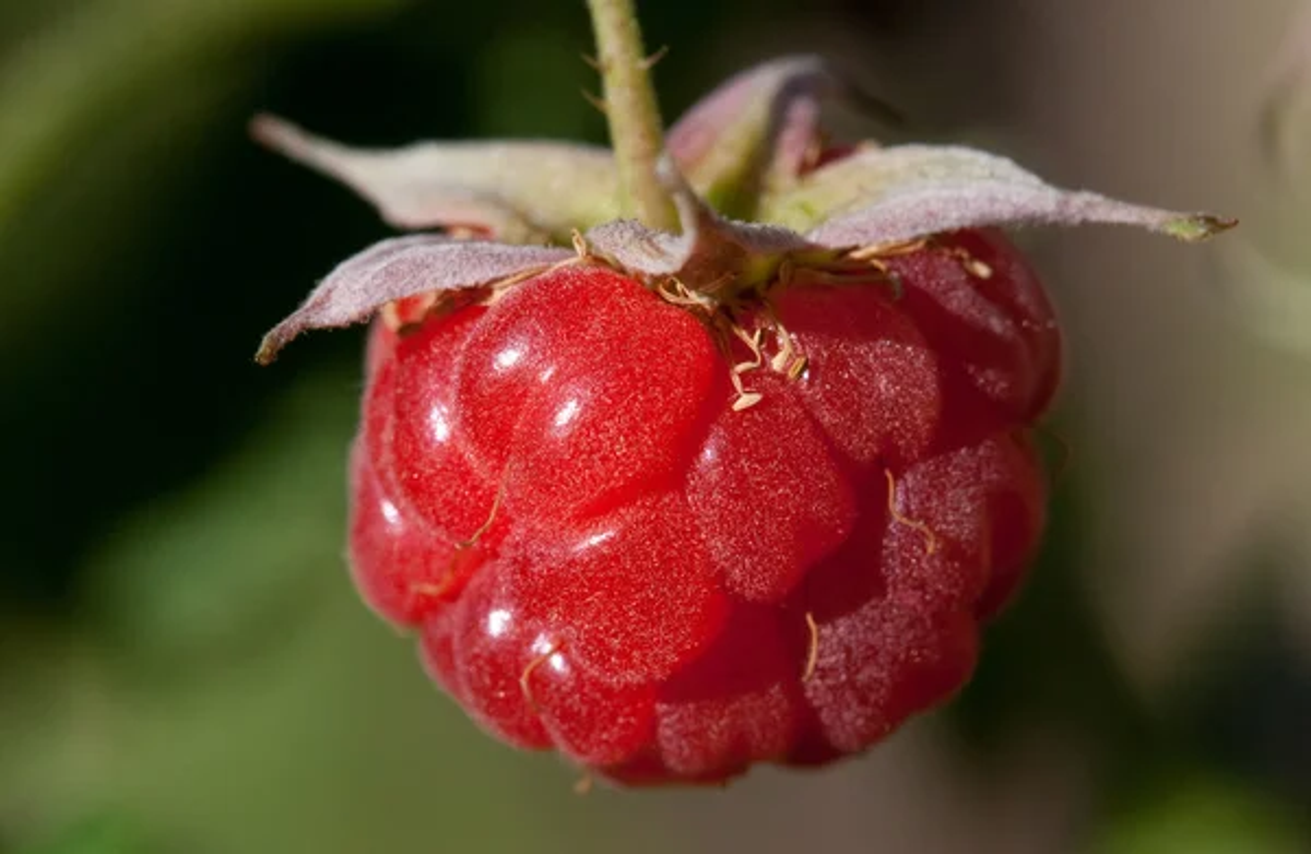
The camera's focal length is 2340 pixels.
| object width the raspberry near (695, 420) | 0.6 in |
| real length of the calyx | 0.8 in |
